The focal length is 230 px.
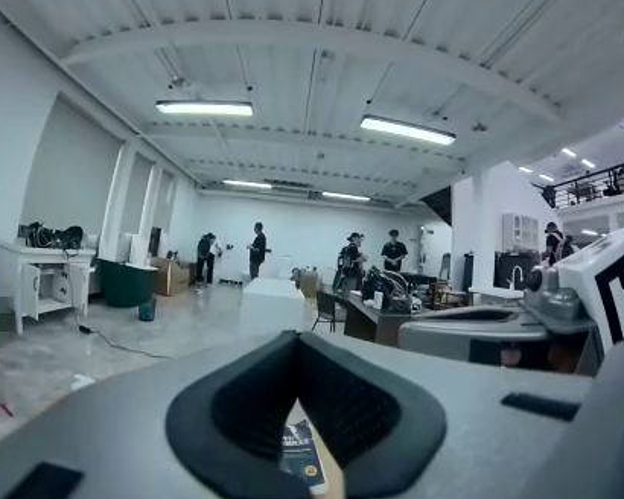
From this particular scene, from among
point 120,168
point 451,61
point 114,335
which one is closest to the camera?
point 451,61

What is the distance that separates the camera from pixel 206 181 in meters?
4.498

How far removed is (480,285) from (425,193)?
2.222 metres

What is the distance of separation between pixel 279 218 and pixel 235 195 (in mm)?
1071

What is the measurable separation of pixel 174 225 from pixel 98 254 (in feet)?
5.542

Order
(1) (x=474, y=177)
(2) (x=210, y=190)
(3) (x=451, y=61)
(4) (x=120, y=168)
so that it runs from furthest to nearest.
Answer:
(2) (x=210, y=190)
(1) (x=474, y=177)
(4) (x=120, y=168)
(3) (x=451, y=61)

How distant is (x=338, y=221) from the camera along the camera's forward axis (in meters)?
4.885

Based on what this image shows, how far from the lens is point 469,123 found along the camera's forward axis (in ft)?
7.871

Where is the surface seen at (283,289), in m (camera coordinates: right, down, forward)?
(-0.381, 0.556, 3.116)

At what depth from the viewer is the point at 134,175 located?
331.5 centimetres

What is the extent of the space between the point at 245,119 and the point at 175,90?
1038 millimetres

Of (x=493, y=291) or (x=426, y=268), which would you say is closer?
(x=493, y=291)

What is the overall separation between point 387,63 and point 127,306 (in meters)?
4.289

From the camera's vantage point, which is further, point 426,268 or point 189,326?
point 426,268

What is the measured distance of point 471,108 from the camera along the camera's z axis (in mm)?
2104

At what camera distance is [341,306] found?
268.1 cm

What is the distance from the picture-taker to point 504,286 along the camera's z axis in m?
2.855

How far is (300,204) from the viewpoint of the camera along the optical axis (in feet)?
15.672

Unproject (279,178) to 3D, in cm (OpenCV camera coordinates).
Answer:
(-66.1, -143.7, 445.9)

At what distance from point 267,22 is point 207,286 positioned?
483.0cm

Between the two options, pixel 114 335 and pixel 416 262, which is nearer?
pixel 114 335

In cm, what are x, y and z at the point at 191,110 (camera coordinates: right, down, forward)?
(-135.9, -154.8, 208.7)

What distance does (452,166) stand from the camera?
3.524 m
